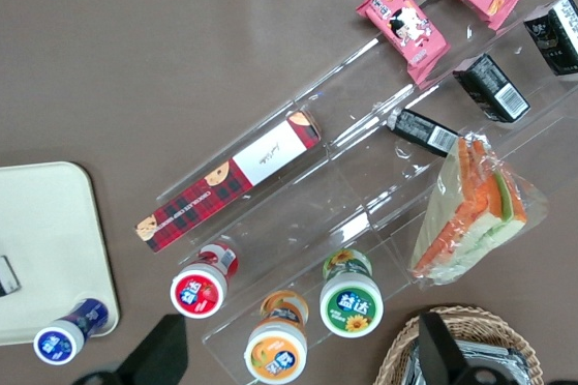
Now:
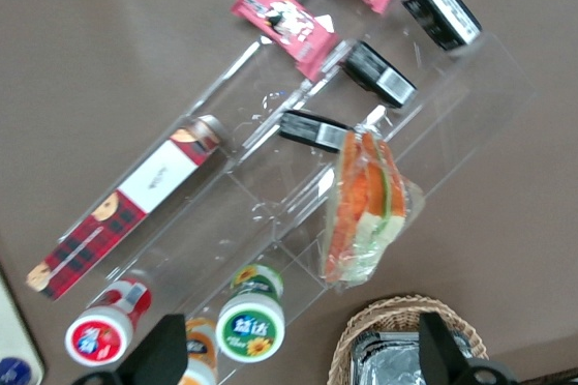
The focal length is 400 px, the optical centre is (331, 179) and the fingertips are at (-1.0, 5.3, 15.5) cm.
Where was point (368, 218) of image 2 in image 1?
[487, 219]
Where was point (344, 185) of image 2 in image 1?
[466, 185]
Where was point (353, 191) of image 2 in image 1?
[476, 192]
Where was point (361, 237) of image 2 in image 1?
[470, 237]
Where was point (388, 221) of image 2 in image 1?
[507, 225]
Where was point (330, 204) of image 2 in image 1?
[436, 202]
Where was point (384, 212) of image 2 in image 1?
[505, 216]
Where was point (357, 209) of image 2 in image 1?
[477, 209]
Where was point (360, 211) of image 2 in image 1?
[480, 211]
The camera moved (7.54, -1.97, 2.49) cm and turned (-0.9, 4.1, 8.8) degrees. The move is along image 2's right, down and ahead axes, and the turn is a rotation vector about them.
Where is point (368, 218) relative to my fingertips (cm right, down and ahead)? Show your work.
In image 1: (487, 219)
Lens distortion: small
With the camera's turn undone = (487, 219) rotated by (0.9, -4.1, -8.8) degrees = (458, 190)
Disparity in x = 458 − 368 = 90 px
Pixels from centre = 458 − 331 = 127 px
Depth = (focal length × move right − pixels from centre × move ahead) / disparity = (400 × 7.54 − 127 × 2.49) / 90 = (3016 − 316.23) / 90 = 2699.77 / 90 = 30.0 cm
Right of the camera = (x − centre x) × depth / focal length = (368 − 331) × 30.0 / 400 = 2.8 cm
Down from the camera = (y − centre y) × depth / focal length = (218 − 179) × 30.0 / 400 = 2.9 cm
From the fingertips = (right, down, depth) − fingertips = (2.8, 2.9, 30.0) − (-1.0, 5.3, 15.5) = (3.8, -2.4, 14.5) cm
Would closing now pinch that exact spot? no
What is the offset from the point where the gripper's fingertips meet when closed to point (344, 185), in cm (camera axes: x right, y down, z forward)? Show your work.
In image 1: (466, 185)
Lens distortion: small
With the camera's turn undone = (466, 185) rotated by (0.9, -4.1, -8.8) degrees = (434, 161)
Disparity in x = 434 − 344 = 90 px
Pixels from centre = 434 − 331 = 103 px
Depth = (focal length × move right − pixels from centre × move ahead) / disparity = (400 × 7.54 − 103 × 2.49) / 90 = (3016 − 256.47) / 90 = 2759.53 / 90 = 30.7 cm
Right of the camera = (x − centre x) × depth / focal length = (344 − 331) × 30.7 / 400 = 1.0 cm
Down from the camera = (y − centre y) × depth / focal length = (185 − 179) × 30.7 / 400 = 0.5 cm
From the fingertips = (right, down, depth) − fingertips = (1.0, 0.5, 30.7) − (-1.0, 5.3, 15.5) = (2.0, -4.8, 15.2) cm
Would closing now pinch that exact spot? no
